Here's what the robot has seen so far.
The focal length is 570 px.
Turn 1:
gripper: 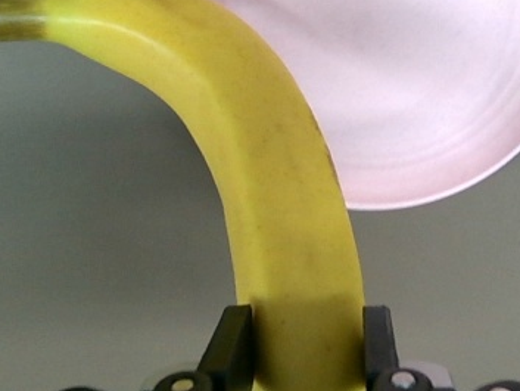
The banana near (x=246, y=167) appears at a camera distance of 16.1 centimetres.
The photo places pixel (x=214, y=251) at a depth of 35.4 centimetres.
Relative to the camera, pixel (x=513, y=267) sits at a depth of 32.1 centimetres.
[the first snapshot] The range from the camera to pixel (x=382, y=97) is 27.7 centimetres.
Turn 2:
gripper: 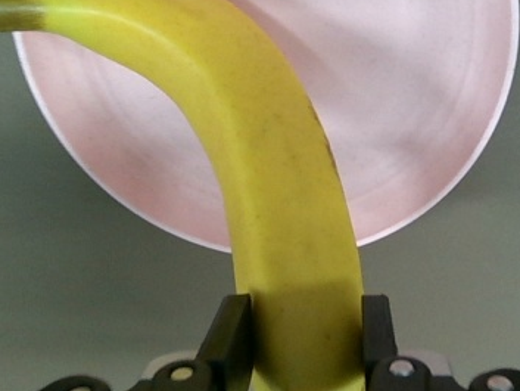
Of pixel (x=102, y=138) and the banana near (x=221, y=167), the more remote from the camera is pixel (x=102, y=138).
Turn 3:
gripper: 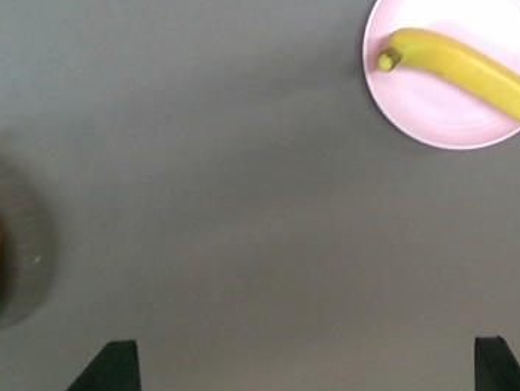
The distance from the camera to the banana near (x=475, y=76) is 50.2 centimetres.
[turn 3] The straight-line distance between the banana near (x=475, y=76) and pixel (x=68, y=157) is 44.3 centimetres.
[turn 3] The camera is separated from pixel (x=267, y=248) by 65.9 centimetres.
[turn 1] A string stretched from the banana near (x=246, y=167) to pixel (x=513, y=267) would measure 22.6 centimetres.
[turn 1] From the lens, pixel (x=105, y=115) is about 32.3 centimetres away.
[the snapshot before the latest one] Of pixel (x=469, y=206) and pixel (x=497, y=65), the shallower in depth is pixel (x=497, y=65).
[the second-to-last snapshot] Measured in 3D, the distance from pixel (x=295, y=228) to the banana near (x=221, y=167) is 3.0 centimetres.
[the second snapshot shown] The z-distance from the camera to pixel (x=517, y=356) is 28.8 centimetres.
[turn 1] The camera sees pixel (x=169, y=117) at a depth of 31.5 centimetres.
